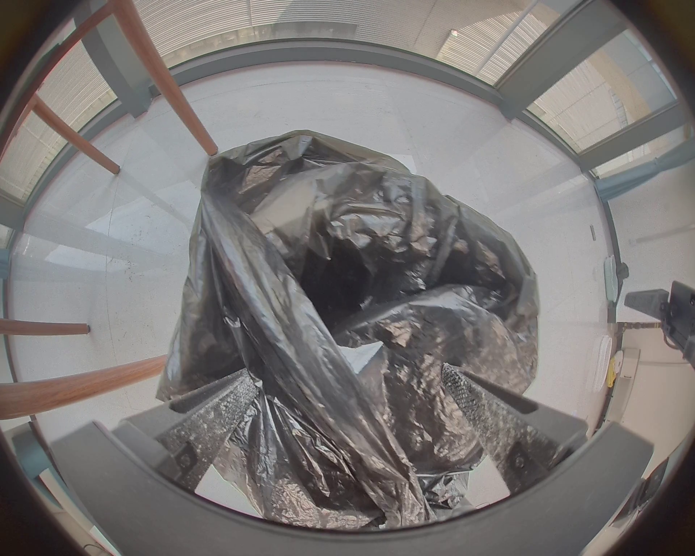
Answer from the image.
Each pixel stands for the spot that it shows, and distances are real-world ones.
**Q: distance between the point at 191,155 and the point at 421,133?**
~576 mm

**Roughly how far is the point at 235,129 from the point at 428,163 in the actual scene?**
~470 mm

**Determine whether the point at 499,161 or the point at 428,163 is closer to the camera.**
The point at 428,163

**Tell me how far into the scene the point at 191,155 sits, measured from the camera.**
~295 mm

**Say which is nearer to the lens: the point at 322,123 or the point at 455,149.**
The point at 322,123

